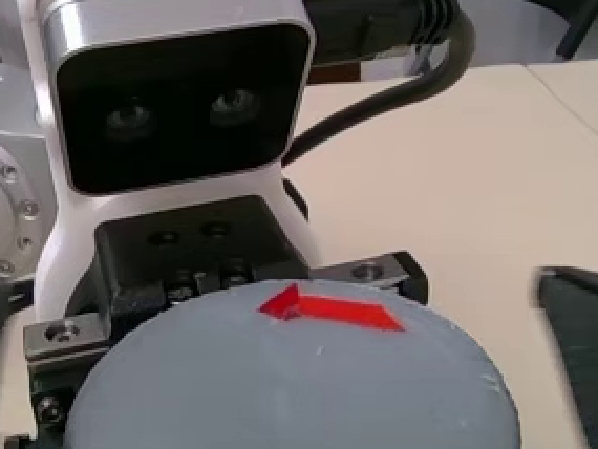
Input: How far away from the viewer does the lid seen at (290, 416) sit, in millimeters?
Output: Roughly 89 millimeters.
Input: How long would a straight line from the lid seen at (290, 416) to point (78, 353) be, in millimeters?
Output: Roughly 66 millimeters.
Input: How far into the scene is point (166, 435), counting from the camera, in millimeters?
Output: Roughly 88 millimeters.
